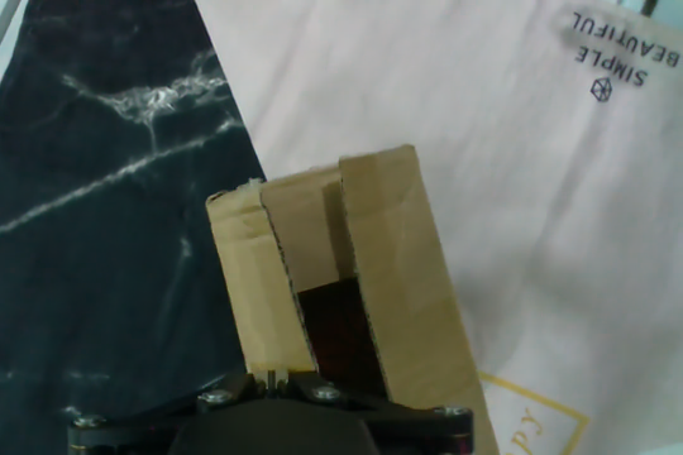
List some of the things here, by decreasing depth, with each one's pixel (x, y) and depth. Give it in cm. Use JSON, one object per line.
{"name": "white printed cloth", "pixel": [548, 135], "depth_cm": 42.3}
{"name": "brown cardboard box", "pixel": [339, 272], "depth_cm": 28.3}

